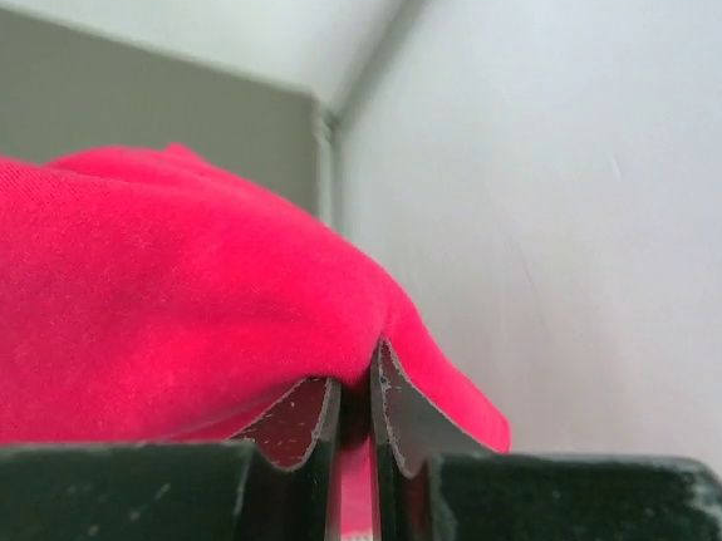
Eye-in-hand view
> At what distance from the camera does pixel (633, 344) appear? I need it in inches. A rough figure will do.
11 inches
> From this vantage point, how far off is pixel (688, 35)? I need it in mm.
285 millimetres
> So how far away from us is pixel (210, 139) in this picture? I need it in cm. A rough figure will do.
66 centimetres
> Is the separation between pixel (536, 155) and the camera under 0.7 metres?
yes
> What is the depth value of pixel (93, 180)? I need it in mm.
112 millimetres
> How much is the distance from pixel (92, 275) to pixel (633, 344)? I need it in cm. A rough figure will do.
29 centimetres
